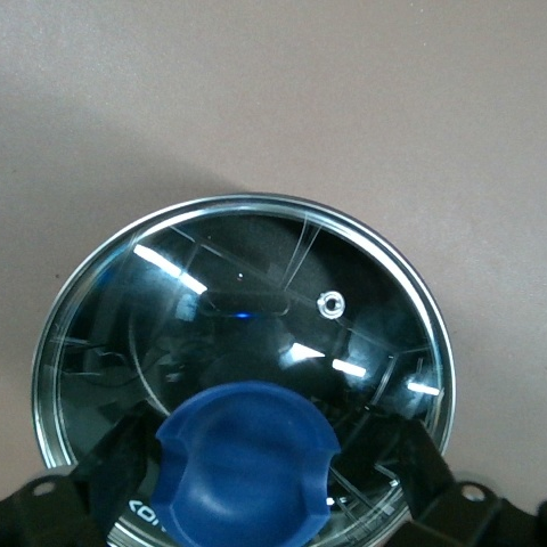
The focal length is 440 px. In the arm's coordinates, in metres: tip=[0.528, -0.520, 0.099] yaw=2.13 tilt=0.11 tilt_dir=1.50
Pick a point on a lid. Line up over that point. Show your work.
Lid: at (227, 290)
Spot straight below the gripper: (273, 445)
Offset right in the image ≈ -0.019 m
Offset up in the image ≈ 0.049 m
Image right, in the arm's axes = (cos(yaw), sin(yaw)) = (cos(2.13), sin(2.13)) = (-0.531, 0.848)
Image up, in the arm's axes = (-sin(yaw), cos(yaw)) = (-0.848, -0.531)
Move = offset right × image right + offset up × image up = -0.019 × (-0.531, 0.848) + 0.049 × (-0.848, -0.531) = (-0.031, -0.042) m
Goal = tip + move = (0.528, -0.520) + (-0.031, -0.042) = (0.497, -0.562) m
Distance to move = √((-0.031)² + (-0.042)²) = 0.052 m
Lined up to begin with (within 0.02 m)? 0.052 ≥ 0.02, so no
